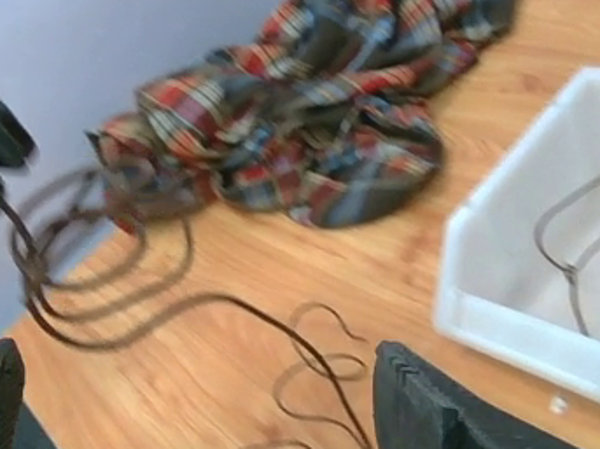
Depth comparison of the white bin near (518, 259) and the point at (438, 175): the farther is the point at (438, 175).
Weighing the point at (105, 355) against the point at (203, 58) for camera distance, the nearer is the point at (105, 355).
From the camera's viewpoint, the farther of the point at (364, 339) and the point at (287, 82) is the point at (287, 82).
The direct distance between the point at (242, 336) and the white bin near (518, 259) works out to 206 mm.
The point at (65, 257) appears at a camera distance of 750 mm.
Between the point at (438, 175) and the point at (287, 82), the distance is 163 mm.
